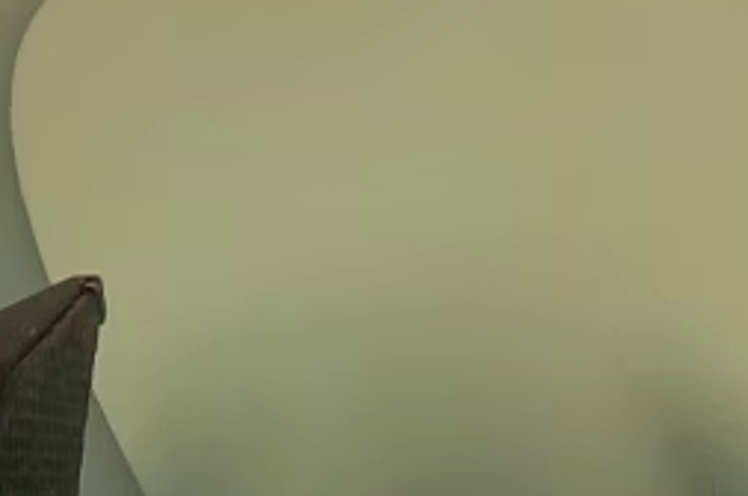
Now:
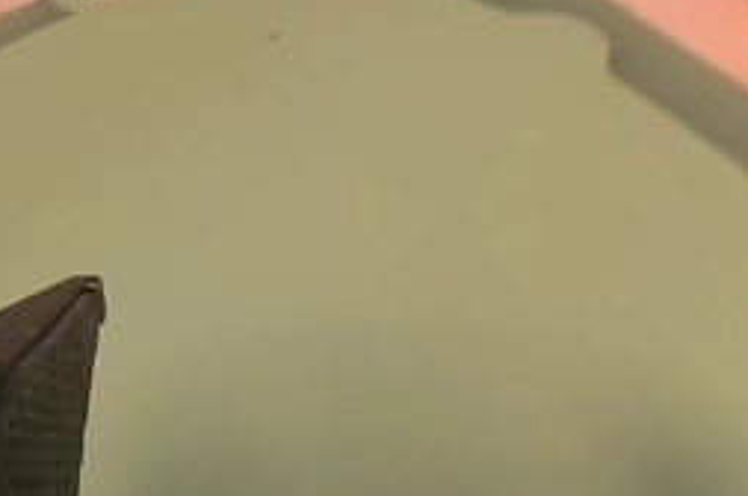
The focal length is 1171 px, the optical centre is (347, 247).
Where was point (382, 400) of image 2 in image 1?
[528, 286]
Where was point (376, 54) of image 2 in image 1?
out of view
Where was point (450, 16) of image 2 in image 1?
out of view
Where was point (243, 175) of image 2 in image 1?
[374, 67]
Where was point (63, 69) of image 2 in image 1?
out of view
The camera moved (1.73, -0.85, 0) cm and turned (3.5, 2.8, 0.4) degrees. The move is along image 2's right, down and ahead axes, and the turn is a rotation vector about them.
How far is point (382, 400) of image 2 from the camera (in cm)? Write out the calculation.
In image 1: (528, 286)
Lens distortion: small
Without the rotation = (528, 286) rotated by (-3.5, -2.8, -0.4) degrees = (471, 356)
Parallax in x = 471 - 382 = 89 px
Pixels from centre = 471 - 347 = 124 px
Depth = (focal length * move right - pixels from centre * move ahead) / parallax = (1171 * 1.73 - 124 * 0) / 89 = (2025.83 - 0) / 89 = 2025.83 / 89 = 22.8 cm
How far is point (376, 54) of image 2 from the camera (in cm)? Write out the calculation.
In image 1: out of view, so can't triangulate
Depth by eye ≈ 30.5 cm
